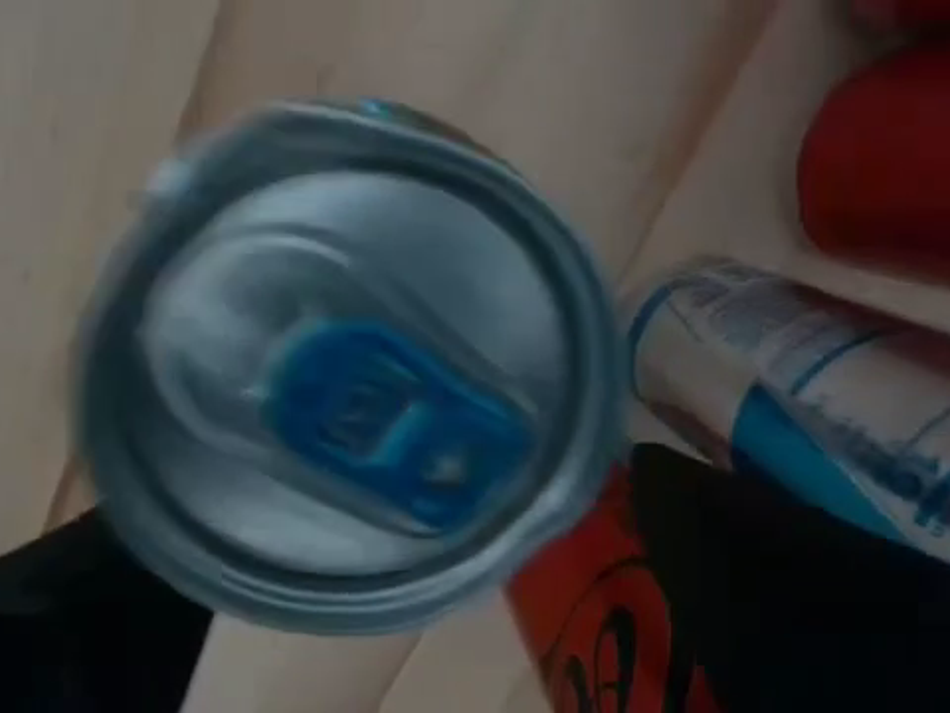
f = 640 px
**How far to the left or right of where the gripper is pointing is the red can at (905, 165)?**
4.6 inches right

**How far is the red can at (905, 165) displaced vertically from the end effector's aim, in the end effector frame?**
1.9 inches up

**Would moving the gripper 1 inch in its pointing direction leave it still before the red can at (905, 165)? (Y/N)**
Y

